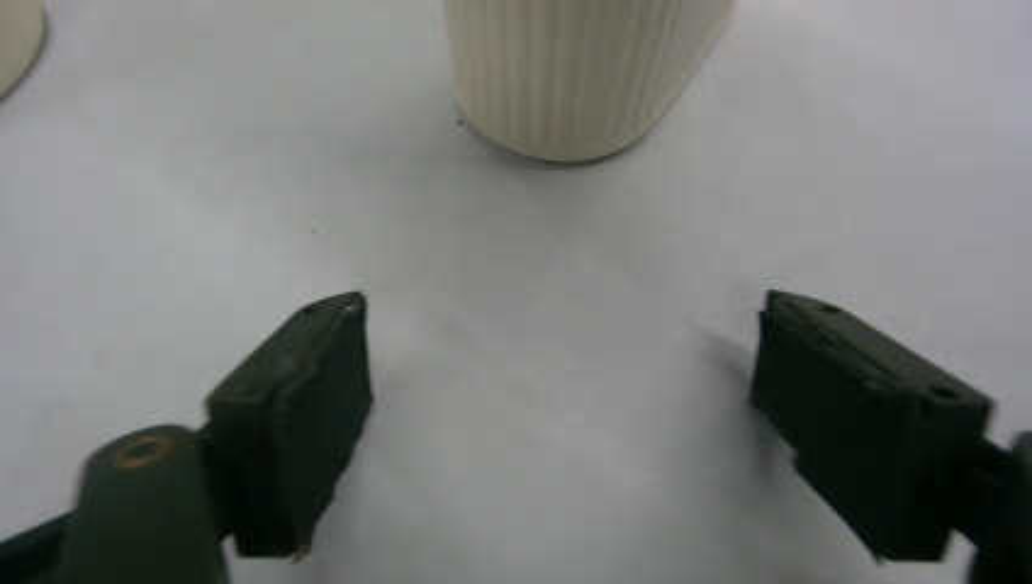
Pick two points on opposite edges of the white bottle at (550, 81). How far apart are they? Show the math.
Real size ≈ 5.5 cm
Opposite edges: (456, 81), (685, 81)
Size in the image = 685 - 456 = 229 px
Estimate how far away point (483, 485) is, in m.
0.10
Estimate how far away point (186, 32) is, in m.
0.15
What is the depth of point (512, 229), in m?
0.12
